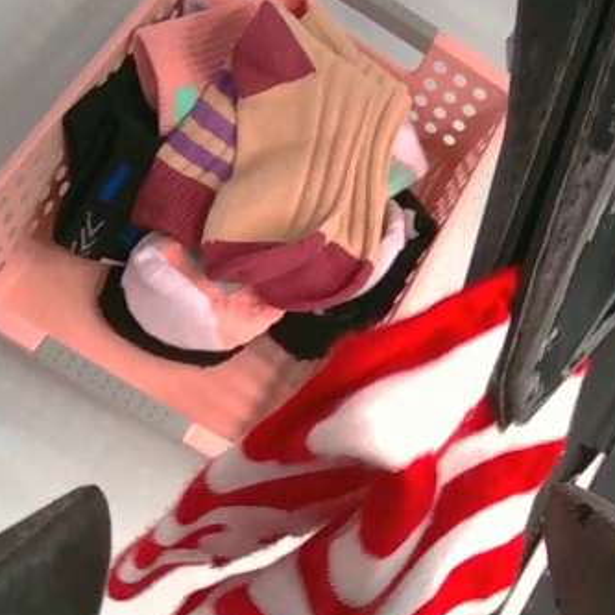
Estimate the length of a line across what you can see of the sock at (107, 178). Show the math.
Actual span ≈ 10.2 cm
Edge pixels: (100, 260), (117, 70)
Apparent span = √((117 - 100)² + (260 - 70)²) = 191 px
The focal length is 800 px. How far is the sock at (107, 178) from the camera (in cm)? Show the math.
Distance = focal length × actual span / apparent span = 800 × 10.2 / 191 = 42.7 cm
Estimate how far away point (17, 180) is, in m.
0.397
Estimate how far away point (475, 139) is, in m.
0.505
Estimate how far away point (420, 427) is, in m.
0.120
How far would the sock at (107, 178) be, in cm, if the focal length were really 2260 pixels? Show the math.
Distance = focal length × actual span / apparent span = 2260 × 10.2 / 191 = 120.7 cm
